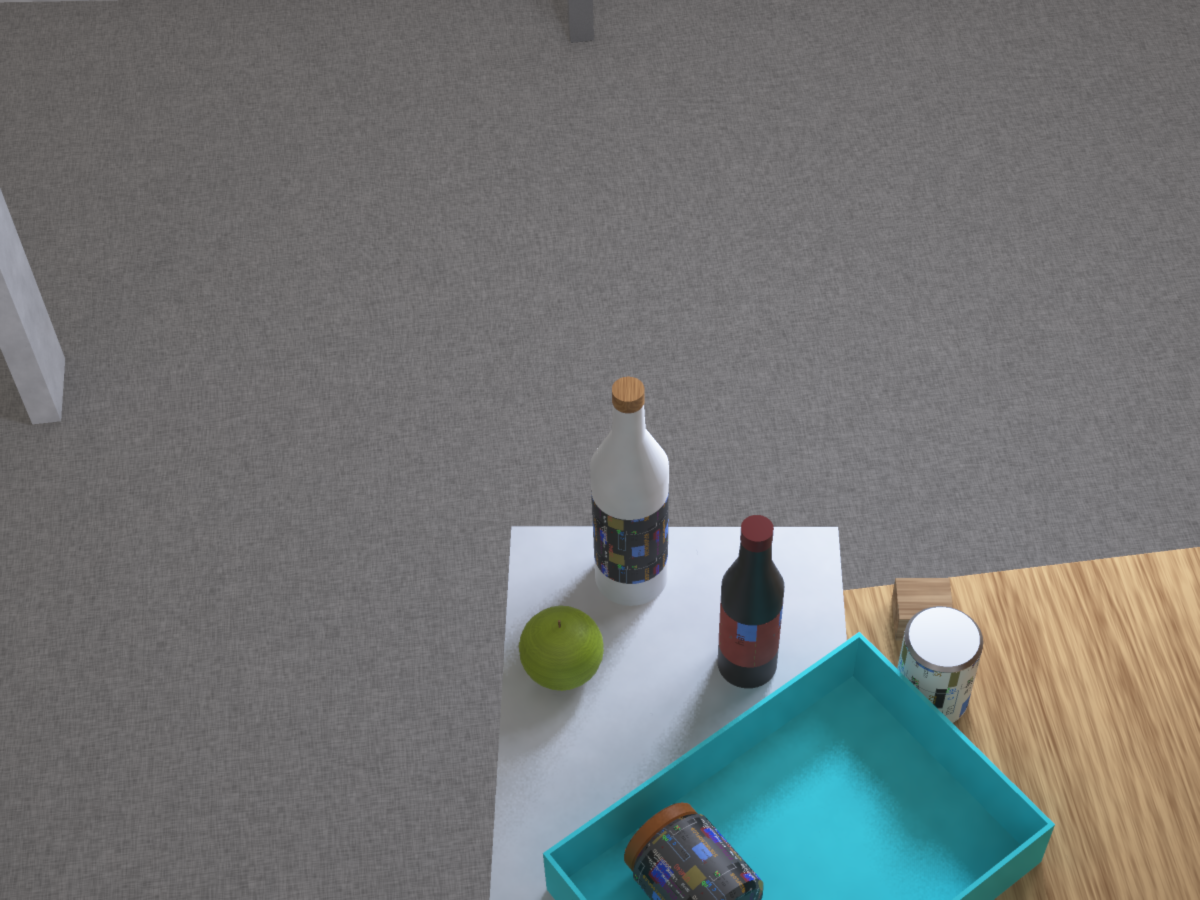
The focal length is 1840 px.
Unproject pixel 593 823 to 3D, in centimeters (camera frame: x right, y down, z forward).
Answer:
(-0.6, 33.8, 166.7)

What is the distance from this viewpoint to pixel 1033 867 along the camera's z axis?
67.27 inches

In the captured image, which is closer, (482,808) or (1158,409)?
(482,808)

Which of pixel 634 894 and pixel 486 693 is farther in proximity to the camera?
pixel 486 693

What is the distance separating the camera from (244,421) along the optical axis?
3195mm

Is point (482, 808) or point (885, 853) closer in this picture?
point (885, 853)

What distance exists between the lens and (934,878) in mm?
1703

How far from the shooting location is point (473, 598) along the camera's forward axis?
2956mm

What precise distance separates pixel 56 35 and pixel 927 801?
2823 millimetres

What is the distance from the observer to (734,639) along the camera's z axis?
1775 millimetres

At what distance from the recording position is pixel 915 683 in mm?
1755

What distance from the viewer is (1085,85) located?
368.5cm

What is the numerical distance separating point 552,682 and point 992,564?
4.456ft

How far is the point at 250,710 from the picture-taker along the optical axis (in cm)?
283.7

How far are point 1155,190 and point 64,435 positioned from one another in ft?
6.745

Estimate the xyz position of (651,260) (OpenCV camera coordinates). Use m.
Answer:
(0.095, -0.351, 3.412)

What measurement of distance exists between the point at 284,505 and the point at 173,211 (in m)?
0.761

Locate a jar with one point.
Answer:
(688, 860)

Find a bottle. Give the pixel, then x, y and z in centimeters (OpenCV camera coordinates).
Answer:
(751, 609), at (14.2, 14.9, 172.7)
